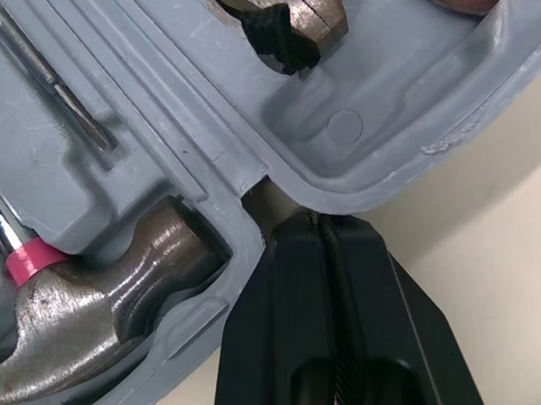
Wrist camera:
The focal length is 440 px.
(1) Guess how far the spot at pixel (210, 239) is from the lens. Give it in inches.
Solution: The depth is 3.7 in.
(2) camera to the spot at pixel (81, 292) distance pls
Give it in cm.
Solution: Its depth is about 9.7 cm.
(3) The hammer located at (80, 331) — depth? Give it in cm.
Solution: Roughly 9.6 cm from the viewpoint.
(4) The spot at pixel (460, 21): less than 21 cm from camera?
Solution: yes
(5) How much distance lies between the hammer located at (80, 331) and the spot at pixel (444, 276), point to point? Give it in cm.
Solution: The distance is about 8.1 cm.
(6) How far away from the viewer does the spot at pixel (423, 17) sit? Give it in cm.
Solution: Estimated at 9.6 cm.
